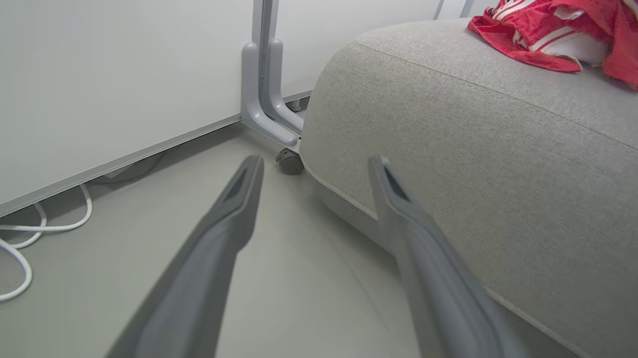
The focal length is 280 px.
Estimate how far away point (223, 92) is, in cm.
58.8
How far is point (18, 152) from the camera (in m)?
0.345
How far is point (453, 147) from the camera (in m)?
0.307
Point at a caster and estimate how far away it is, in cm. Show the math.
Location: (287, 159)
Opposite edges: (283, 149), (295, 174)
Apparent size = √((295 − 283)² + (174 − 149)²) = 28 px
True size ≈ 6.4 cm
Distance from the camera = focal length × true size ÷ apparent size = 280 × 6.4 ÷ 28 = 64.0 cm
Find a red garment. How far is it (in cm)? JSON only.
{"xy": [592, 13], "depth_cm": 29.7}
